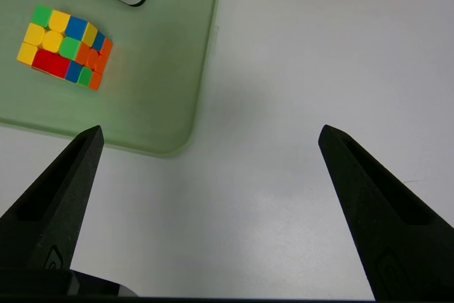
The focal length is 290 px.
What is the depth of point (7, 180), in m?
0.325
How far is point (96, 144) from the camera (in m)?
0.112
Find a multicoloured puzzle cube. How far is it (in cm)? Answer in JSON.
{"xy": [65, 49], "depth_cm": 25.0}
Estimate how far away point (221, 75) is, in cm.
28.4
